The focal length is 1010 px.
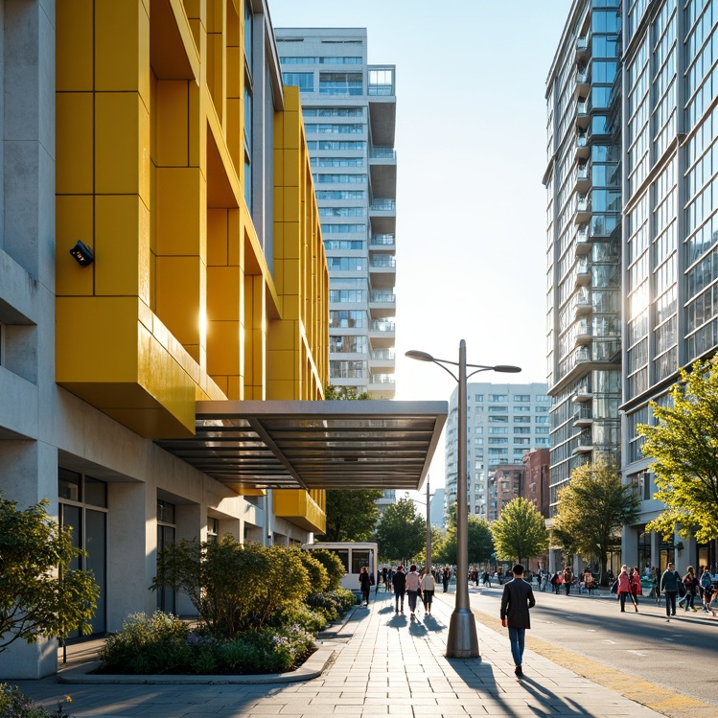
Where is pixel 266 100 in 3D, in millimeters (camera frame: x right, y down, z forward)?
(-3601, -10131, 39848)

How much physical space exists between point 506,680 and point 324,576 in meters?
13.8

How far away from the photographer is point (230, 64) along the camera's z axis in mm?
27850

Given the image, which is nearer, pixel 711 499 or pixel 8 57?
pixel 8 57

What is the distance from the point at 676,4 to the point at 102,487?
56.6 meters

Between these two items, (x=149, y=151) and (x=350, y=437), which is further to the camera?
(x=350, y=437)

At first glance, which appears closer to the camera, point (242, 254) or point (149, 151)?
point (149, 151)

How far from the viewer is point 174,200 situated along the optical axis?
20.4 metres

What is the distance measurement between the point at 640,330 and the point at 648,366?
15.3 ft

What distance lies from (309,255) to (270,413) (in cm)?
3017

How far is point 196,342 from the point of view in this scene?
21.3 metres

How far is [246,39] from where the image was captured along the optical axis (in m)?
34.8

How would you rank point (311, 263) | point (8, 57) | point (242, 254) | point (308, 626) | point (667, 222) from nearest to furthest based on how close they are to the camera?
point (8, 57), point (308, 626), point (242, 254), point (311, 263), point (667, 222)

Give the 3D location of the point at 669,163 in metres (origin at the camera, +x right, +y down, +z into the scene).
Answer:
(20.30, -12.77, 65.86)

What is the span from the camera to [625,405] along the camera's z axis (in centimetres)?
7560

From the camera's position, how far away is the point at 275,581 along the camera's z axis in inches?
694

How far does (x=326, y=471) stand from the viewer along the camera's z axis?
30.1m

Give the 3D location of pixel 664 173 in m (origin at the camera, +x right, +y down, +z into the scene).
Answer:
(20.42, -12.34, 67.29)

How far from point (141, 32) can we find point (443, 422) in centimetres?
966

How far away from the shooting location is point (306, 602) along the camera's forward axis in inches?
1140

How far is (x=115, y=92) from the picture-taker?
15.6m

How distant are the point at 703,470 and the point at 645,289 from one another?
3478 cm

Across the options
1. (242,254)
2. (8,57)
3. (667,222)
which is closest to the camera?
(8,57)
